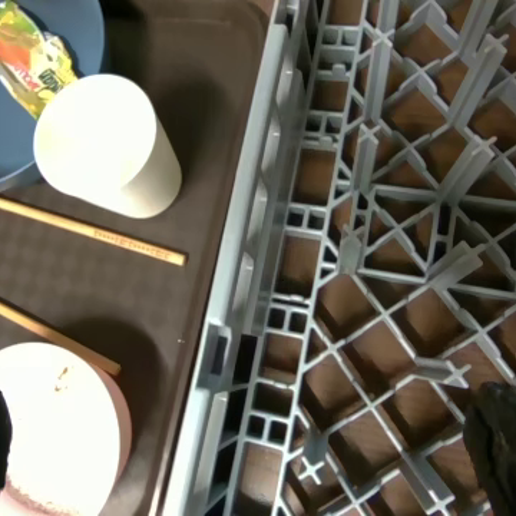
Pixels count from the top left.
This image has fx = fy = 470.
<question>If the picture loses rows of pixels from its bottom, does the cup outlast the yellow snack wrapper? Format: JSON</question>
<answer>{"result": "no"}</answer>
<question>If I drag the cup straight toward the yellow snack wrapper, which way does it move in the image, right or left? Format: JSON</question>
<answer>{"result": "left"}</answer>
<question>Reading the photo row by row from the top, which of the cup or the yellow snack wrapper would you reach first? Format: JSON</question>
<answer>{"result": "the yellow snack wrapper"}</answer>
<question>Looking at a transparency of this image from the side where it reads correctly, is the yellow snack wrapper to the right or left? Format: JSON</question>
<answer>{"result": "left"}</answer>
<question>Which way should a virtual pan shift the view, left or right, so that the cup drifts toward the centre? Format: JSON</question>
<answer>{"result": "left"}</answer>
